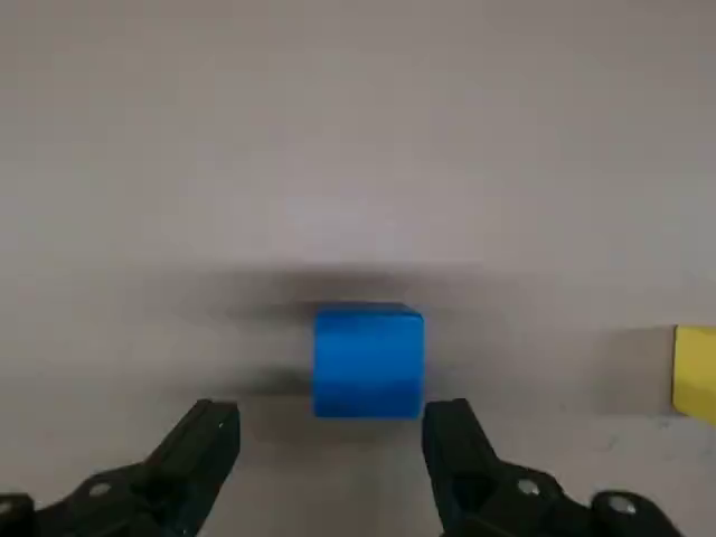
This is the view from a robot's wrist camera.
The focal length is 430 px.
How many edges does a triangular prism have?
A triangular prism has nine edges.

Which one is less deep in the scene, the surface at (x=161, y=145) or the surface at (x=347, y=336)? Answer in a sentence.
Out of the surface at (x=161, y=145) and the surface at (x=347, y=336), closest to the camera is the surface at (x=347, y=336).

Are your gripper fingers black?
Yes, your gripper fingers are black.

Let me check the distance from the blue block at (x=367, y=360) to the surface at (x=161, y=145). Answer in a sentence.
A string stretched from the blue block at (x=367, y=360) to the surface at (x=161, y=145) would measure 0.160 meters.

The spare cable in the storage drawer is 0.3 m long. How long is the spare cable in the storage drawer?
0.3 m

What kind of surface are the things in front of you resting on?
They are resting on a plain, pale greyish surface.

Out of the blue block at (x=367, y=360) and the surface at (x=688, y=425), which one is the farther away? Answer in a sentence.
Of the blue block at (x=367, y=360) and the surface at (x=688, y=425), the one with the larger depth is the surface at (x=688, y=425).

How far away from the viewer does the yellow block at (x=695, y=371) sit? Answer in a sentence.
The distance from the camera to the yellow block at (x=695, y=371) is 0.239 meters.

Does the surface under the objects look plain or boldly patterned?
Mostly plain

